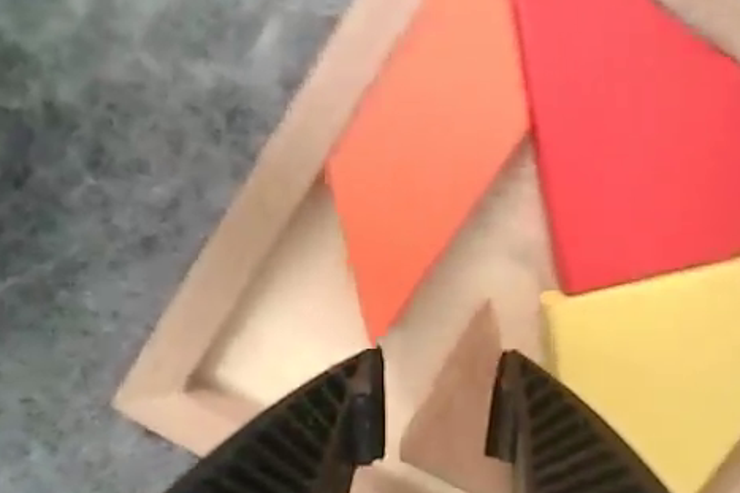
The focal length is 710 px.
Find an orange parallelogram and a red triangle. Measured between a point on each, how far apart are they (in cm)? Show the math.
Orange parallelogram: pixel (438, 124), depth ≈ 12.2 cm
Red triangle: pixel (677, 164), depth ≈ 12.5 cm
Gap in the image plane ≈ 4.2 cm
Depth gap = 12.5 - 12.2 = 0.3 cm
Total distance = √(gap in the image plane² + depth gap²) = √(4.2² + 0.3²) = 4.2 cm
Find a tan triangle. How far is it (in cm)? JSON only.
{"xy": [446, 433], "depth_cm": 14.3}
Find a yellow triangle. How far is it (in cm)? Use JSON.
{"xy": [682, 355], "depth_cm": 13.5}
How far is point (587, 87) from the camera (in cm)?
12.1
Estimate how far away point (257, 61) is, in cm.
12.6
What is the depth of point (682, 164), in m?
0.125
